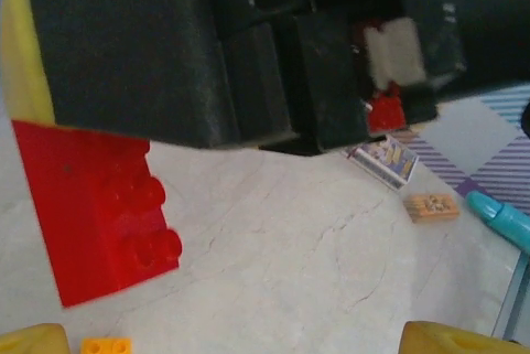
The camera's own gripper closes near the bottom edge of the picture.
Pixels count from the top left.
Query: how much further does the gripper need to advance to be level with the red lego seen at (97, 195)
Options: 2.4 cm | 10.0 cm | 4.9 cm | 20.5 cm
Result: 2.4 cm
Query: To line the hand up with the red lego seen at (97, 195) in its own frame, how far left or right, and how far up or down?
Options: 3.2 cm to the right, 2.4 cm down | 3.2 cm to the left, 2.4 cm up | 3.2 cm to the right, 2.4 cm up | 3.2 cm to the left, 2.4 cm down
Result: 3.2 cm to the left, 2.4 cm up
